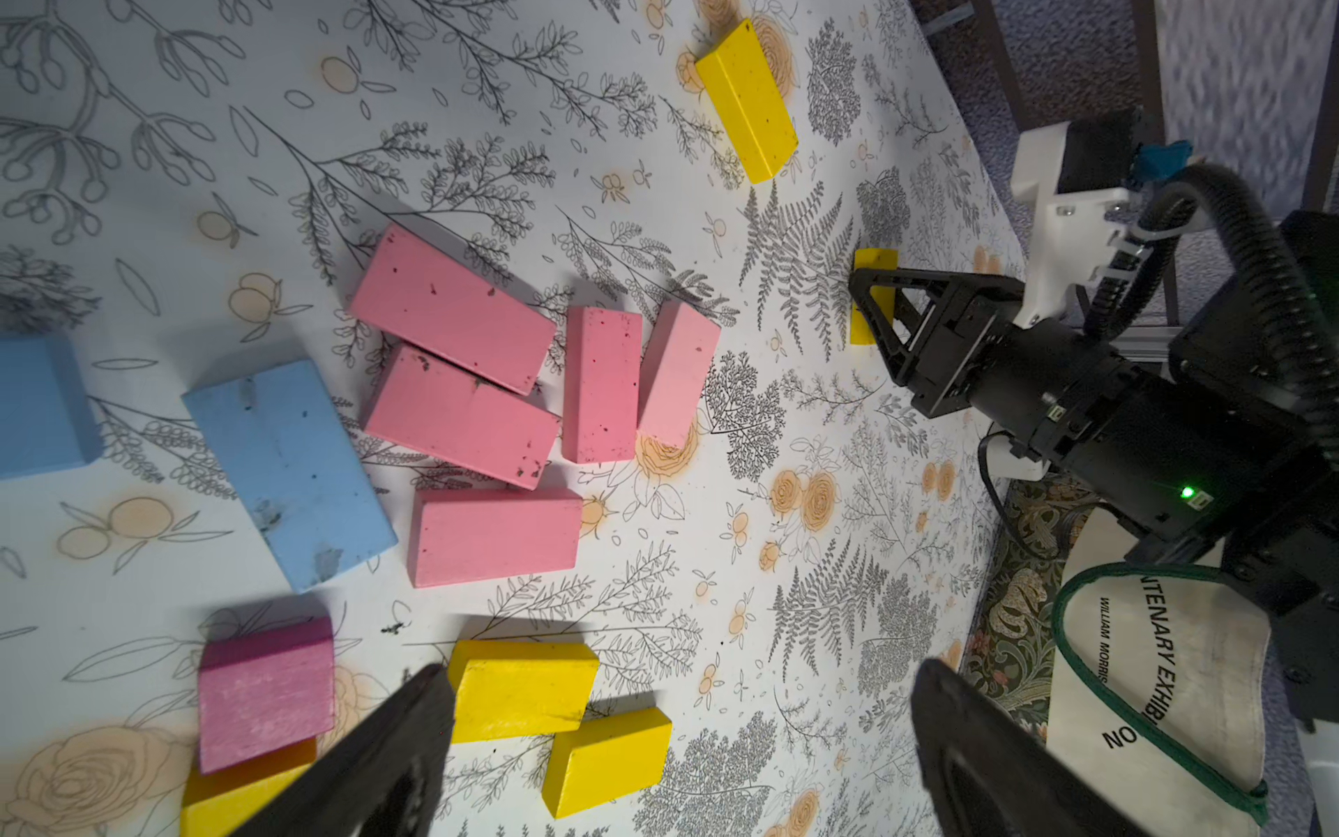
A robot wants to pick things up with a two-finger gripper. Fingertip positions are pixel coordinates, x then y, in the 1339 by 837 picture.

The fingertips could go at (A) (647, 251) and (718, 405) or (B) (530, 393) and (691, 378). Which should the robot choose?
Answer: A

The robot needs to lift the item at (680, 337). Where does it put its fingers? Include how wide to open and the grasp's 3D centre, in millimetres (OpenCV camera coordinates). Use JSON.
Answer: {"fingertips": [[620, 275], [657, 474]], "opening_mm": 90, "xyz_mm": [-17, -15, 218]}

